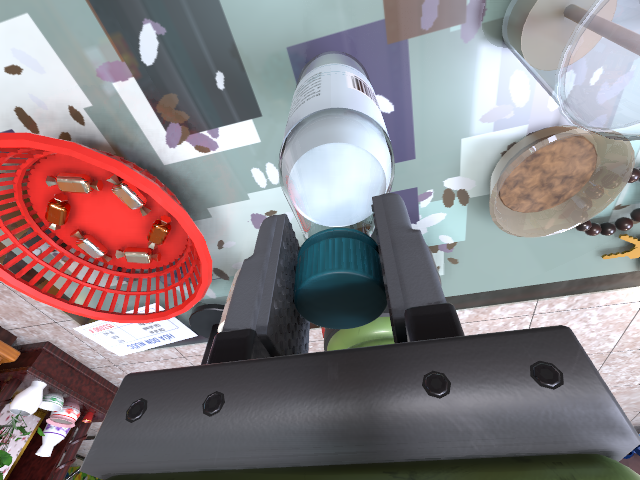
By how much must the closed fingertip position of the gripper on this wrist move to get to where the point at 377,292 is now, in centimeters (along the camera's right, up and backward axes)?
(1.1, -1.6, 2.7)

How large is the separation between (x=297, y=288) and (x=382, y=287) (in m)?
0.027

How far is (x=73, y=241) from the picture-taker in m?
0.445

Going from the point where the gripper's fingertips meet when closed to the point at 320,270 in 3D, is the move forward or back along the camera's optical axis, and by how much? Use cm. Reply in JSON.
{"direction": "back", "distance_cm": 3.1}

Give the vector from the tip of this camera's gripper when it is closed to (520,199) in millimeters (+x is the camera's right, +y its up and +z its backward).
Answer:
(227, 48, -248)

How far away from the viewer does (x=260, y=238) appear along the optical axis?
11.3 cm

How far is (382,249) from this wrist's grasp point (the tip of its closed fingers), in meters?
0.038

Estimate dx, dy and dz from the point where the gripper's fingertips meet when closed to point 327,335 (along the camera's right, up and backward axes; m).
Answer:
(0.001, -0.110, -0.244)

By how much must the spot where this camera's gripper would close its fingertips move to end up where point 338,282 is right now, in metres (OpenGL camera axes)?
(-0.002, -0.013, 0.030)

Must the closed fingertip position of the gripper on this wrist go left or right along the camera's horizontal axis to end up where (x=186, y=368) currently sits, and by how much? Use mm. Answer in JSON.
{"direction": "left", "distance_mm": 38}

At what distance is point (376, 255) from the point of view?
112 millimetres

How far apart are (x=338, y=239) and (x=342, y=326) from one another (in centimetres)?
3.3

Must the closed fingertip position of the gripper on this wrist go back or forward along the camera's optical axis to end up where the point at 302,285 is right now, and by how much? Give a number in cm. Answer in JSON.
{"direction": "back", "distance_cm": 2.8}

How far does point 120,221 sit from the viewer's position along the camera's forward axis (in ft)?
1.379

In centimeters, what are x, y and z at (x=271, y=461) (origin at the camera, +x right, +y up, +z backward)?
(-0.8, -3.7, -5.5)

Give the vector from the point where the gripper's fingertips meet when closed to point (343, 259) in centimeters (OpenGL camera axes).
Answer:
(0.0, -0.6, 3.0)

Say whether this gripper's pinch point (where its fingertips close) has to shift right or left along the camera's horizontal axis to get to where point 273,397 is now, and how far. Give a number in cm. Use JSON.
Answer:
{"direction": "left", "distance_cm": 1.7}

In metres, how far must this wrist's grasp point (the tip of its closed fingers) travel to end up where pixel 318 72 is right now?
0.136

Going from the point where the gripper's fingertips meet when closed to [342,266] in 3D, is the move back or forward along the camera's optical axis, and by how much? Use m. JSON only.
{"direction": "back", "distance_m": 0.032}

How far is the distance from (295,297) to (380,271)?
0.029m
